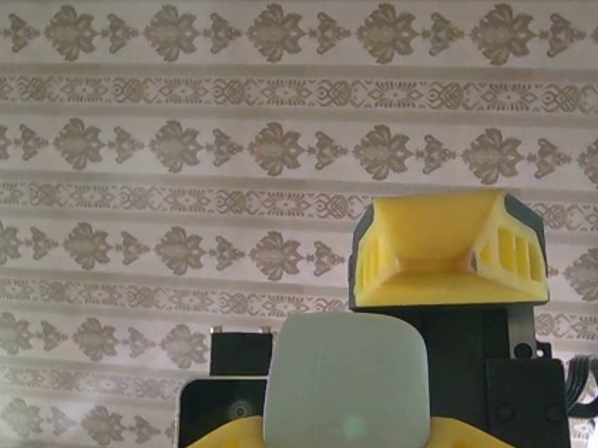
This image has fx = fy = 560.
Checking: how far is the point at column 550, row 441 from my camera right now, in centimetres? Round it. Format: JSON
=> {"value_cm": 16}
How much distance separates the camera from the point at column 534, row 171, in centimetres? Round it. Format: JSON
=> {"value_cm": 66}
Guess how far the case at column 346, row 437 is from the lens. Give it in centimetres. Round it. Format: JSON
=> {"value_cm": 8}
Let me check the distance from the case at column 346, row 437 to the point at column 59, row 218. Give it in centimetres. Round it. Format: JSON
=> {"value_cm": 80}
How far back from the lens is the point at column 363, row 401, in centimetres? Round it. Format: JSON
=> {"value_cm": 9}
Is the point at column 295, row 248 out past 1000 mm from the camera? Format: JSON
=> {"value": false}
